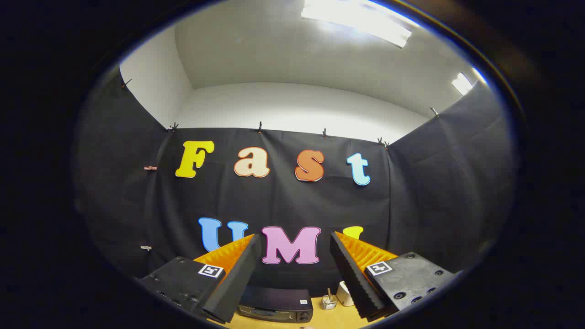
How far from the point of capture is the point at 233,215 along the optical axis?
0.733 meters

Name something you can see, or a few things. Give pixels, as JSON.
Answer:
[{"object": "clear glass jar", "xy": [328, 301]}, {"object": "white container", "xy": [345, 294]}, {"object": "black toaster oven", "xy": [277, 304]}]

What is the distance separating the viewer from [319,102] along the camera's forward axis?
151.2 cm

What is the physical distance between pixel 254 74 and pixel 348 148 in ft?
5.342

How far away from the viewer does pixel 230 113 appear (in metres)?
1.315

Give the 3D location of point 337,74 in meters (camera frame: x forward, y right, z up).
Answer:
(1.511, 0.544, 1.398)

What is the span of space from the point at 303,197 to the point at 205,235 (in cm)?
66.1

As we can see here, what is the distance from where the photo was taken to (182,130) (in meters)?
0.878

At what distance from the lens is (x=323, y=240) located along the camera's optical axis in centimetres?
74.1

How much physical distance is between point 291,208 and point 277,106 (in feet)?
3.865

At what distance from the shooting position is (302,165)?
2.998 ft

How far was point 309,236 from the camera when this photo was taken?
2.436 feet

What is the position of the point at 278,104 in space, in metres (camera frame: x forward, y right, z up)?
(1.419, -0.192, 0.746)

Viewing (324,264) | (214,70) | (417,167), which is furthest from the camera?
(214,70)

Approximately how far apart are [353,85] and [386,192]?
1.718 metres

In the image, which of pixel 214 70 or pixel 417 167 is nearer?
pixel 417 167

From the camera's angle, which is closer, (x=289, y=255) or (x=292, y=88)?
(x=289, y=255)

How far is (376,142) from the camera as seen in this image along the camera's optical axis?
111.4 centimetres
